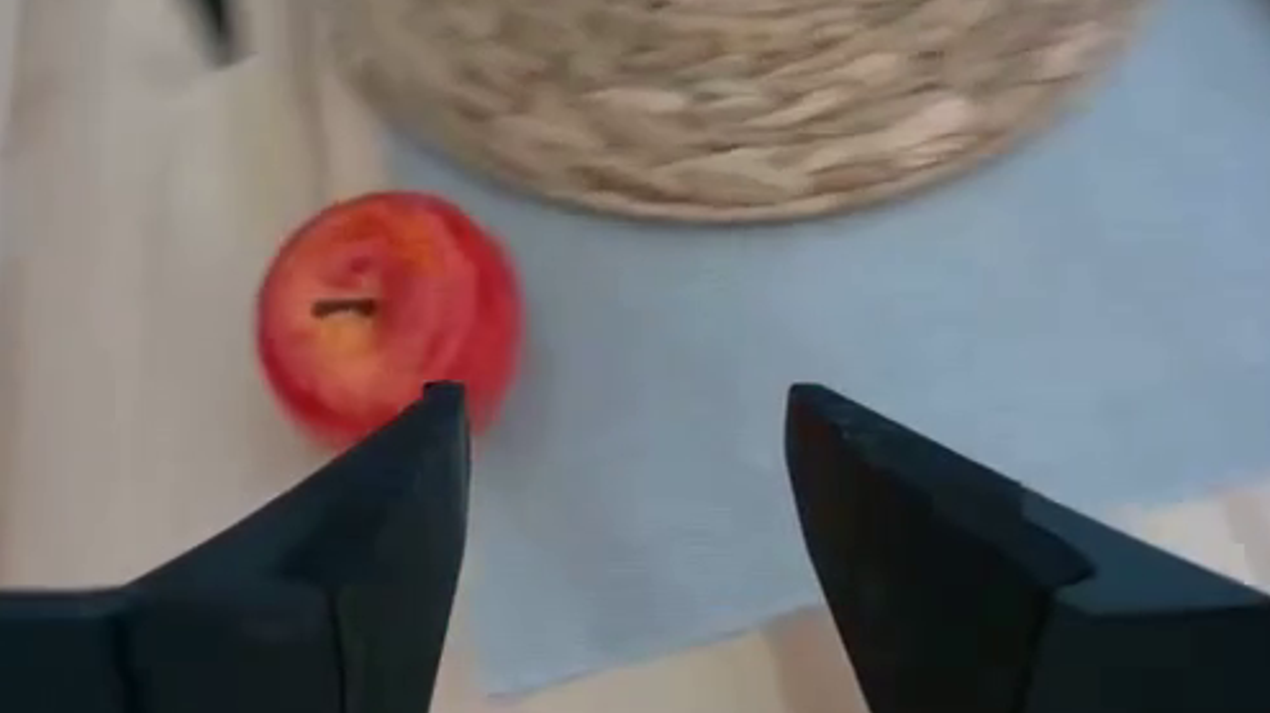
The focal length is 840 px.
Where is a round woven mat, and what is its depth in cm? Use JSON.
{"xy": [747, 11], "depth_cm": 33.6}
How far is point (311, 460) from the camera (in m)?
0.282
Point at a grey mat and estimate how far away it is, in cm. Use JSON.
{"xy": [1030, 321], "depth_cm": 28.0}
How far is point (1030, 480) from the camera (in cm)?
25.8
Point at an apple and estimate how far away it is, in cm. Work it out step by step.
Pixel: (391, 309)
Endpoints: (258, 336), (519, 297)
Size in the image = √((519 − 258)² + (336 − 297)²) = 264 px
Real size ≈ 7.5 cm
Depth = focal length × real size / size in the image = 840 × 7.5 / 264 = 23.9 cm
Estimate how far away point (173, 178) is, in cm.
34.0
